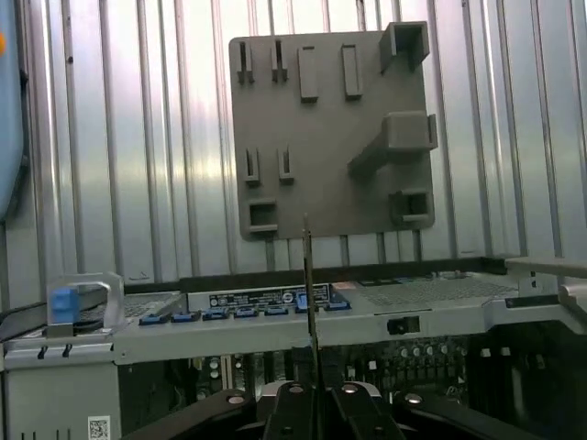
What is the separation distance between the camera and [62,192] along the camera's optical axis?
37.8cm

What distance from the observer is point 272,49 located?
0.37 m

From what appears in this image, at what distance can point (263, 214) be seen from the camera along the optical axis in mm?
354

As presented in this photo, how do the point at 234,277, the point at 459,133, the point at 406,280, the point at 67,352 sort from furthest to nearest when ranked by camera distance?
the point at 459,133
the point at 234,277
the point at 406,280
the point at 67,352

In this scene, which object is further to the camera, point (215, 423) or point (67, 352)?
point (67, 352)

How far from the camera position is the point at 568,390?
302mm

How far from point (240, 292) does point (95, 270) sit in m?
0.15

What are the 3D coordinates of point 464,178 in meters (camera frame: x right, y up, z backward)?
(0.188, 0.051, -0.395)

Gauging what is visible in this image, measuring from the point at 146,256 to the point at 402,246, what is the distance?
0.27 meters

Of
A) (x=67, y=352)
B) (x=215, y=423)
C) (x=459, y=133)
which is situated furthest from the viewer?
(x=459, y=133)

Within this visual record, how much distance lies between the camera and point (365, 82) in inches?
15.22

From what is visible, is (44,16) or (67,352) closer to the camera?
(67,352)

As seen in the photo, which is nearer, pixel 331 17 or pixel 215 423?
pixel 215 423

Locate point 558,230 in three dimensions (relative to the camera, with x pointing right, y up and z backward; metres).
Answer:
(0.293, -0.006, -0.396)

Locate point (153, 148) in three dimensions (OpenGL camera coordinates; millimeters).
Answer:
(-147, 82, -384)

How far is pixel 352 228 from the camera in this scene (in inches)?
15.10

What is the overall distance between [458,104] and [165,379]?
0.40 meters

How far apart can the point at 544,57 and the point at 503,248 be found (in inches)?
8.71

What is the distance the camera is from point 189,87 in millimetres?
389

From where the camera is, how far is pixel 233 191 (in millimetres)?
385

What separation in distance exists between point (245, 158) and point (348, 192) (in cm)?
11.2

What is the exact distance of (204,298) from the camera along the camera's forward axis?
364 millimetres

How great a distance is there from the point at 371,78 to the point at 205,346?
0.32m
